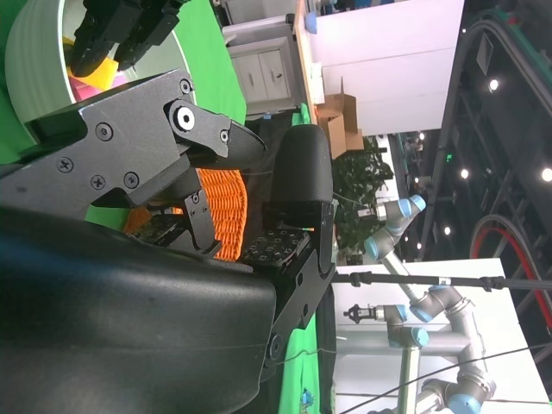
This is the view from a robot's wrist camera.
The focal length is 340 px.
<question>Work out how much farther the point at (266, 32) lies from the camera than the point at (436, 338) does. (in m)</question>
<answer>0.63 metres.</answer>
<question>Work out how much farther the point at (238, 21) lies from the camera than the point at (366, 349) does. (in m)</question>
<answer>0.70 metres.</answer>
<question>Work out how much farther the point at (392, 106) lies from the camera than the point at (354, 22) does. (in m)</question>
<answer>0.49 metres.</answer>
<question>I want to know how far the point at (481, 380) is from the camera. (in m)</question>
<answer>1.45 metres.</answer>
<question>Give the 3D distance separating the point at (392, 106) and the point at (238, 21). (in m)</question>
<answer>1.37 metres.</answer>
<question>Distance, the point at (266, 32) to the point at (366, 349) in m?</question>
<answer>2.02 metres.</answer>
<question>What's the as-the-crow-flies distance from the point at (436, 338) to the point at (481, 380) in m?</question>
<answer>0.23 metres.</answer>
